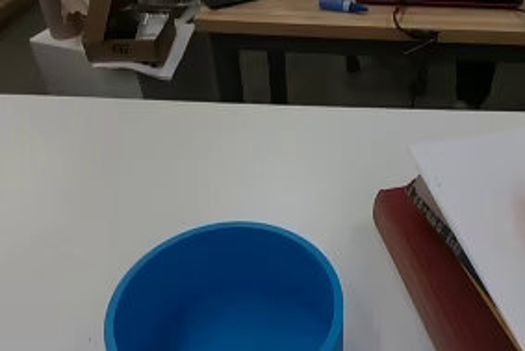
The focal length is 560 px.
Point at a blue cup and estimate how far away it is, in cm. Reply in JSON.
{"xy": [225, 331], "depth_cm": 49.3}
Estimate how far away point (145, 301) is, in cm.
43.6
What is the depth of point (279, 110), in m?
0.755
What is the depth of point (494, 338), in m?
0.431
